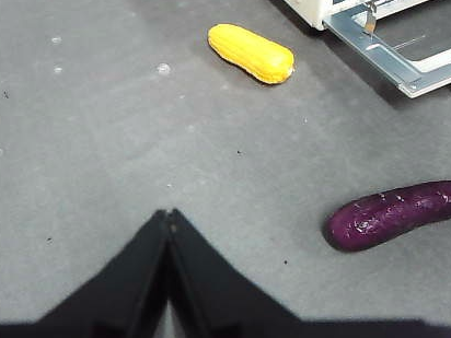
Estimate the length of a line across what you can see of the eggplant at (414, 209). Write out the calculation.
Physical size ~ 3.5 cm
Opposite edges: (407, 186), (420, 225)
Size in the image = sqrt((420 - 407)**2 + (225 - 186)**2) = 41 px
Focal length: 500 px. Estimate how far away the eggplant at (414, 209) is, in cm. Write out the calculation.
Distance = focal length * physical size / size in the image = 500 * 3.5 / 41 = 42.7 cm
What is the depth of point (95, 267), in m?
0.469
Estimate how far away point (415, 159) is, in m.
0.497
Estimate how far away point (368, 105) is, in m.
0.553
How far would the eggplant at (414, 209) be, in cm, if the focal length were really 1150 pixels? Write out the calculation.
Distance = focal length * physical size / size in the image = 1150 * 3.5 / 41 = 98.2 cm
